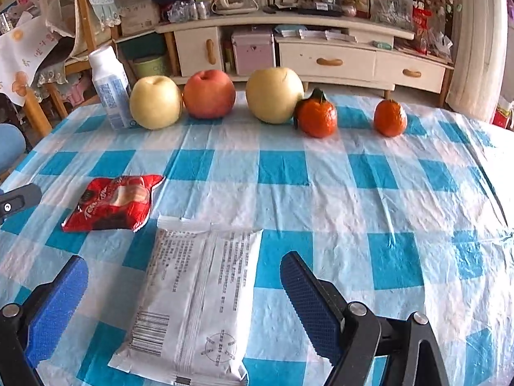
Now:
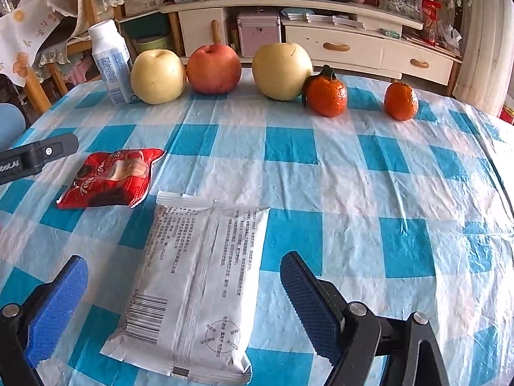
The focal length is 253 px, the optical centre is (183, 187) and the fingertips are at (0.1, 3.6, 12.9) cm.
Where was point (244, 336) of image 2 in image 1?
[240, 347]
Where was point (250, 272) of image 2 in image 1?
[245, 289]
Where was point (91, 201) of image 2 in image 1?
[95, 225]
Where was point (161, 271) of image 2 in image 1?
[163, 290]
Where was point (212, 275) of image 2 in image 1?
[210, 293]
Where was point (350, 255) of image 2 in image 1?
[340, 270]
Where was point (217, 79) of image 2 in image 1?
[212, 104]
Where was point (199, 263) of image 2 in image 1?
[197, 282]
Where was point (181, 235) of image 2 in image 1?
[181, 256]
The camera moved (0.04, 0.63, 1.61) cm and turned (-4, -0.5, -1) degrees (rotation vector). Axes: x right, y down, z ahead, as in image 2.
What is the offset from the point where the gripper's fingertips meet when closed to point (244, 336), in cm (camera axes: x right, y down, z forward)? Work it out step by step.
In image 1: (240, 347)
Lens distortion: too large to triangulate
Estimated depth ≈ 12.8 cm
Right of the camera ≈ 3.6 cm
Down from the camera ≈ 8.8 cm
Offset = (right, down, depth) − fingertips = (3.6, 8.8, 12.8) − (0.1, 3.6, 12.9) = (3.5, 5.2, -0.1) cm
Between the fingers? no
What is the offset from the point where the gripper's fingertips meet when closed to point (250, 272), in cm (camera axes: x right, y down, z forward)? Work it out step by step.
In image 1: (245, 289)
Lens distortion: small
Without the rotation = (245, 289) rotated by (4, 0.5, 1) degrees = (244, 270)
Shift in x = 244 − 250 = -6 px, too small to triangulate
Estimated depth ≈ 15.2 cm
Right of the camera ≈ 4.3 cm
Down from the camera ≈ 5.5 cm
Offset = (right, down, depth) − fingertips = (4.3, 5.5, 15.2) − (0.1, 3.6, 12.9) = (4.2, 1.9, 2.3) cm
Between the fingers? no
